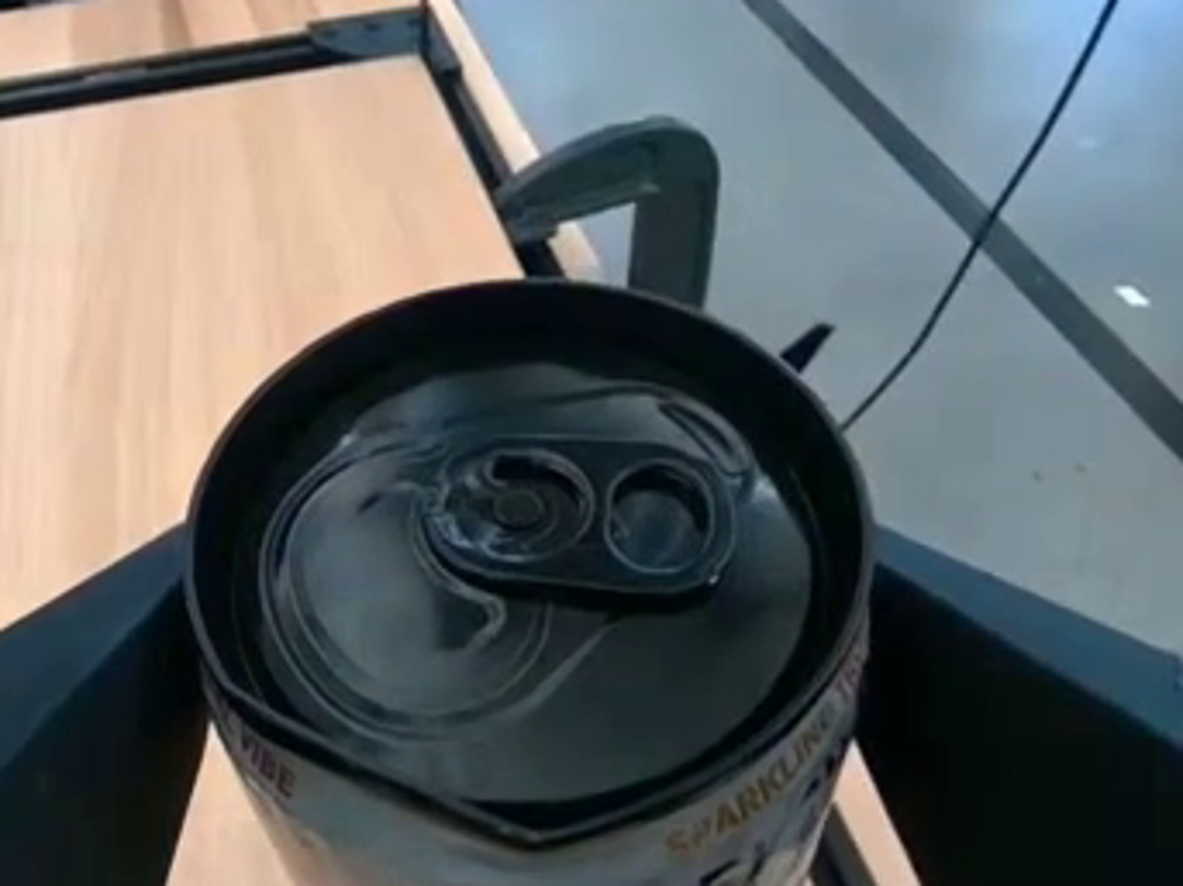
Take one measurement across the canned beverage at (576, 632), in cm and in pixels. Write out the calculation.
Actual size ~ 5.1 cm
Edge pixels: (194, 632), (867, 632)
Apparent size = 867 - 194 = 673 px
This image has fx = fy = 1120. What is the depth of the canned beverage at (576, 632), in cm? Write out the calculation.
Distance from the camera = focal length * actual size / apparent size = 1120 * 5.1 / 673 = 8.5 cm
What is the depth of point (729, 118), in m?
2.030
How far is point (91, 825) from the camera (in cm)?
7.5
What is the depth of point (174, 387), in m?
0.326
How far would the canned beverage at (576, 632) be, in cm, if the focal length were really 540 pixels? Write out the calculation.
Distance from the camera = focal length * actual size / apparent size = 540 * 5.1 / 673 = 4.1 cm
